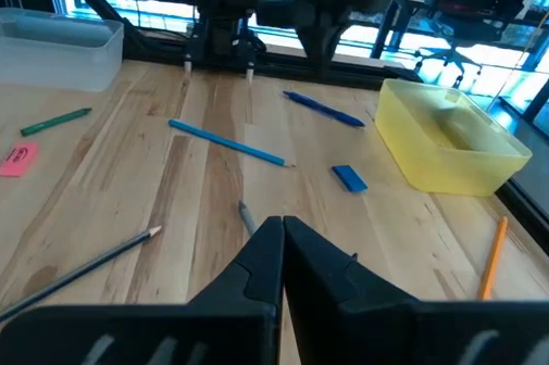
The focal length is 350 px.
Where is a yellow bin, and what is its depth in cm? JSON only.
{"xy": [457, 152], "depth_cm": 38.3}
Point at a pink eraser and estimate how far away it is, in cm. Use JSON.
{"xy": [17, 162], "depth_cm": 36.2}
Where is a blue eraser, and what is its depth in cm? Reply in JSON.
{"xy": [352, 181], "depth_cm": 41.3}
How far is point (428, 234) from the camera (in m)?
0.37
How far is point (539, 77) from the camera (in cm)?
332.7
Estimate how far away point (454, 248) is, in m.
0.36
